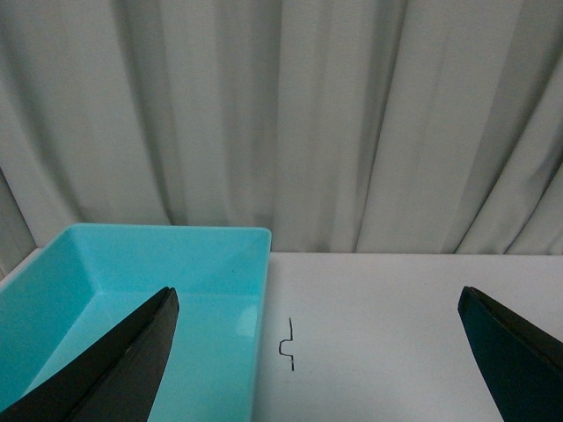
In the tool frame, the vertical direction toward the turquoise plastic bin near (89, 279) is down.
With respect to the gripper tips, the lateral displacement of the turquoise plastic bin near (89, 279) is 25.2 cm left.
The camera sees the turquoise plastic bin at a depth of 44.3 cm.
